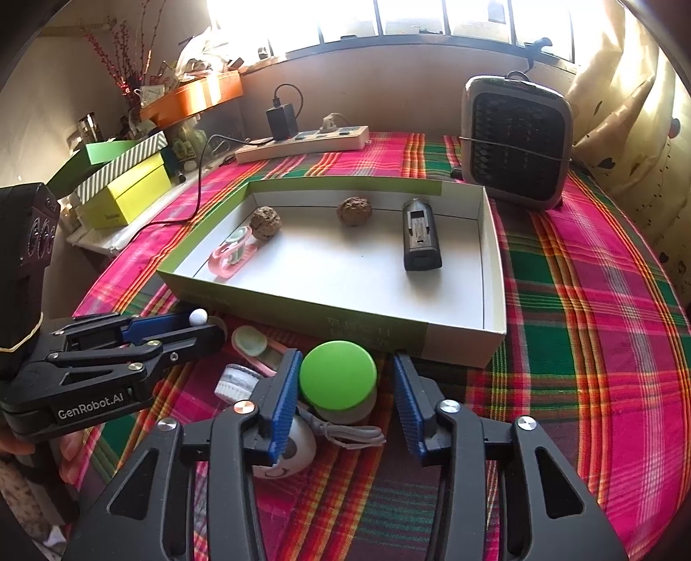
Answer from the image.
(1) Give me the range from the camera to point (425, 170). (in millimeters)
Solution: about 302 millimeters
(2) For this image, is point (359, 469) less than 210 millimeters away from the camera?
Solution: yep
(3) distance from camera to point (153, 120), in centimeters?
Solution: about 43.4 centimeters
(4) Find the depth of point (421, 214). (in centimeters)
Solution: about 19.0 centimeters
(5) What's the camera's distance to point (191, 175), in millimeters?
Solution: about 490 millimeters
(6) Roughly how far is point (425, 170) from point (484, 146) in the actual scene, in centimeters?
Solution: about 10.6 centimeters
